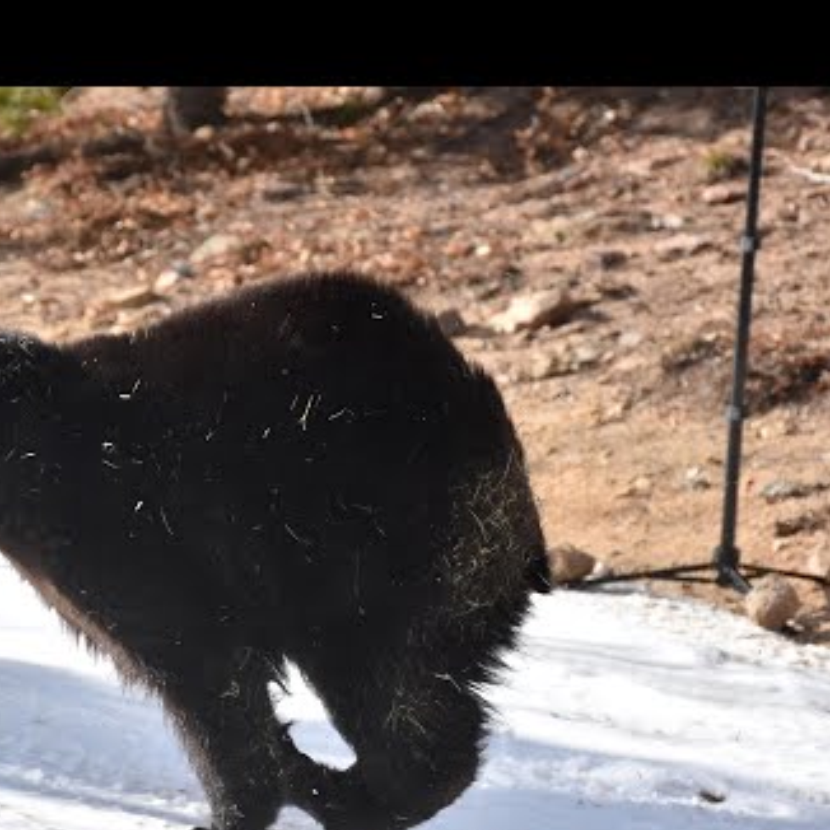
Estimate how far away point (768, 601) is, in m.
7.969
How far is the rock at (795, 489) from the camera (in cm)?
933.6
